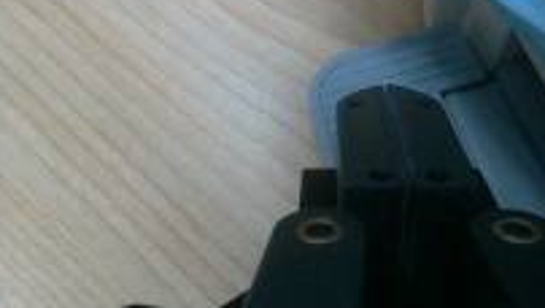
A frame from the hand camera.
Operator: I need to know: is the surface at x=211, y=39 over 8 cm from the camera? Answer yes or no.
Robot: Yes.
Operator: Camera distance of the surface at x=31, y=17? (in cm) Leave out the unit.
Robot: 15.3
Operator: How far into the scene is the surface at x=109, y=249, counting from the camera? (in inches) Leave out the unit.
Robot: 4.9
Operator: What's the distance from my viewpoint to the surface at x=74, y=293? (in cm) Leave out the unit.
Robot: 11.9
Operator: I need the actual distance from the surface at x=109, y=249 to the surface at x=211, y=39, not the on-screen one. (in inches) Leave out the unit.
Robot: 2.3
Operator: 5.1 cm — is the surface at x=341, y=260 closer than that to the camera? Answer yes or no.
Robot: No.
